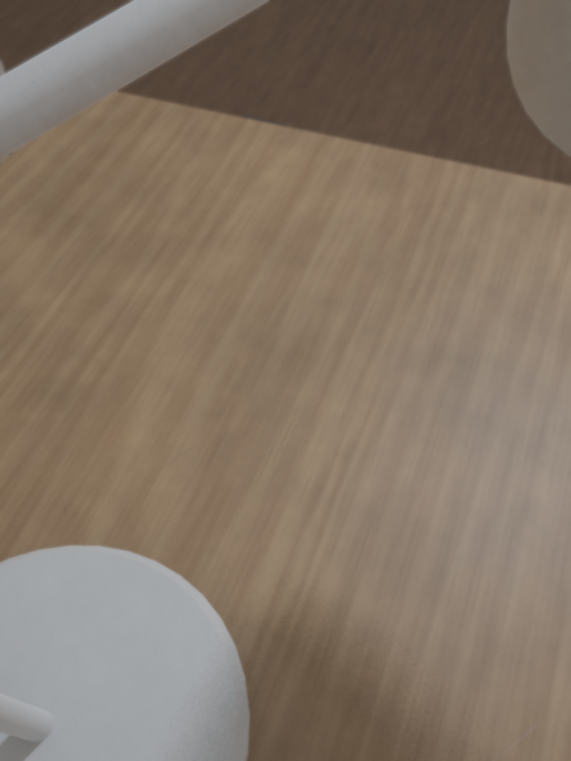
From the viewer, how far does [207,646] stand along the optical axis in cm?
34.2

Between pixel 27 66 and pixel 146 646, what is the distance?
25.9 cm

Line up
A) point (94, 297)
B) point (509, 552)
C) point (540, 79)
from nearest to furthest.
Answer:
point (540, 79) → point (509, 552) → point (94, 297)

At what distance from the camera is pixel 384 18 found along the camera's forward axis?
226.8 cm

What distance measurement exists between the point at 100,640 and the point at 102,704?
0.087ft

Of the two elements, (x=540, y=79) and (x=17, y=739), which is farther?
(x=17, y=739)

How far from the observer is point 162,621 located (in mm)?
349

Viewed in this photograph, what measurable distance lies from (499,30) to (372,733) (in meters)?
2.251

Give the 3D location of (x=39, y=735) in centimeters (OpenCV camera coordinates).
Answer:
(-9.5, 13.7, 31.4)

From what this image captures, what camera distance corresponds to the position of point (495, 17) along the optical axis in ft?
7.435

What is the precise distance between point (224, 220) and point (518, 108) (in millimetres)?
1654

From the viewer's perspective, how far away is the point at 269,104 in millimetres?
1999

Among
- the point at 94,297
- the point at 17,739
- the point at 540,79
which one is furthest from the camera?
the point at 94,297

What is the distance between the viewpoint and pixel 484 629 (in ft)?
1.194

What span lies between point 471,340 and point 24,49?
2069mm

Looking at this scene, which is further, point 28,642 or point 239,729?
point 28,642

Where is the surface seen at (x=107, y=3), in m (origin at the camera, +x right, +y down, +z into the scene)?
(-0.511, -1.082, 2.336)

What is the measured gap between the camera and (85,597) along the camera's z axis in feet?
1.169

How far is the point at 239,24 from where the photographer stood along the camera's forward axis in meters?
2.254

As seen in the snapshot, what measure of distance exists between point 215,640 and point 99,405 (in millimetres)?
158

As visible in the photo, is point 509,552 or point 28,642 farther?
point 509,552

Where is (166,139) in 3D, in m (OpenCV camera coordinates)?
(-0.089, -0.179, 0.605)

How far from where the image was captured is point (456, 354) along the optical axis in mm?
468
